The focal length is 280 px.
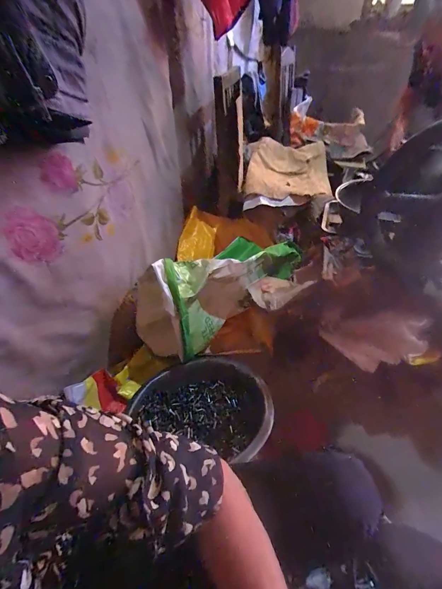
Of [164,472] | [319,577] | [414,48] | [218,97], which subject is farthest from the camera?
[414,48]

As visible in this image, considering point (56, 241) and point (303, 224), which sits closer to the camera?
point (56, 241)

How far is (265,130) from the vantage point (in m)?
1.748

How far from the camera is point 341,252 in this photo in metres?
0.933

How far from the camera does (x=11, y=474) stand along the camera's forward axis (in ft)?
0.555

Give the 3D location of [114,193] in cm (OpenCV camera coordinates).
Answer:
(-28.8, -27.3, 76.1)

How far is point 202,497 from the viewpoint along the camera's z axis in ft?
0.865

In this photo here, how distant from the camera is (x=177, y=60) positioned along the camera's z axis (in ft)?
2.986

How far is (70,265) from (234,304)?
540 millimetres

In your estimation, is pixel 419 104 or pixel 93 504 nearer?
pixel 93 504

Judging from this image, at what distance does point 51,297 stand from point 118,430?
516mm

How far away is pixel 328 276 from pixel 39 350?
2.550 feet

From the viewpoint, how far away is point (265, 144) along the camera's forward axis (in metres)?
1.468

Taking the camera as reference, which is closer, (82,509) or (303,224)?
(82,509)

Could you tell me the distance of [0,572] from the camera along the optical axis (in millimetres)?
171

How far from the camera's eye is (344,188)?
1016 mm

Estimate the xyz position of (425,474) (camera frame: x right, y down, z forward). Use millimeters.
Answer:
(659, 580, 908)

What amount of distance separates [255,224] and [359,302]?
570 millimetres

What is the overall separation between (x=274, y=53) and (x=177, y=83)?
4.902 feet

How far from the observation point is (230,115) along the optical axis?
49.00 inches

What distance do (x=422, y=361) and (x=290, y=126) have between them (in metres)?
1.307

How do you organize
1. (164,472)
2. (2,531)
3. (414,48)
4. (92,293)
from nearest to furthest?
1. (2,531)
2. (164,472)
3. (92,293)
4. (414,48)

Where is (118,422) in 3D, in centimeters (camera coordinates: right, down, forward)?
(-9.3, 11.6, 25.6)
